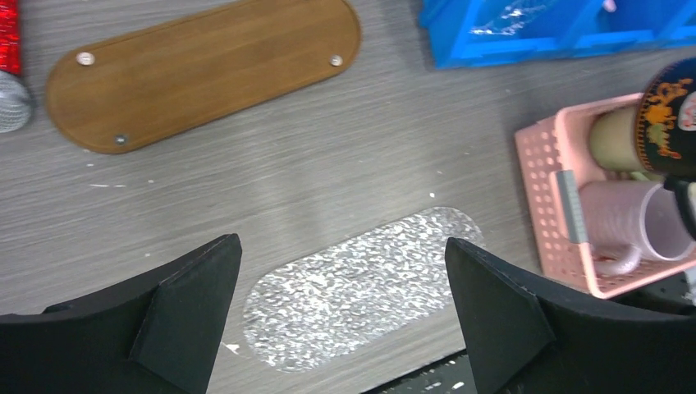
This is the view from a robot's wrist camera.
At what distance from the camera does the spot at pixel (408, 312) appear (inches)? 16.3in.
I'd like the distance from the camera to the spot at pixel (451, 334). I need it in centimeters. 42.7cm.
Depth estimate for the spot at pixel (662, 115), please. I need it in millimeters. 318mm.
